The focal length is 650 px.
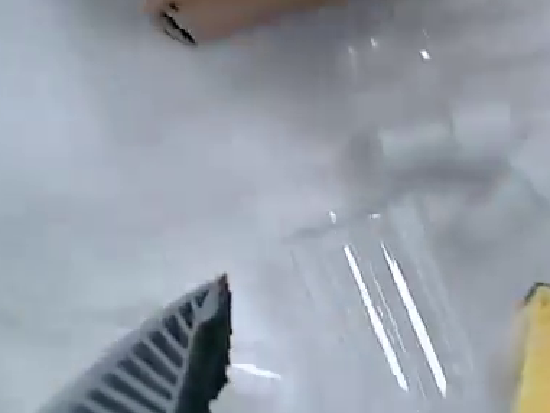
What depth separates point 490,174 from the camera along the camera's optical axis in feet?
0.69

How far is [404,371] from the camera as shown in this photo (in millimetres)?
218

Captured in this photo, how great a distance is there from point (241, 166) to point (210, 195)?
14 millimetres

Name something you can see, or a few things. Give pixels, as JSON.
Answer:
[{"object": "clear bottle", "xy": [387, 308]}]

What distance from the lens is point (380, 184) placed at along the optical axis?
0.704 ft

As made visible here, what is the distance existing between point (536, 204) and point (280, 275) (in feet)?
0.28

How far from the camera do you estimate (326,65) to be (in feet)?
0.70

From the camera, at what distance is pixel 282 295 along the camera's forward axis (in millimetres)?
219

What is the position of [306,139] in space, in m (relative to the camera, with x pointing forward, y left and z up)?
(0.218, -0.011, 0.023)

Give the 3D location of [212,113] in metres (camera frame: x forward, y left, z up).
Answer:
(0.217, 0.021, 0.031)

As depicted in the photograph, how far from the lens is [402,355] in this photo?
21.8 cm

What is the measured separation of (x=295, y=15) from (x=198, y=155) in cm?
5.6

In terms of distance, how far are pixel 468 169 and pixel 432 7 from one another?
0.176ft

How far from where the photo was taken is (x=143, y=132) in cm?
21.6

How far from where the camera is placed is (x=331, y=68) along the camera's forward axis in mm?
213
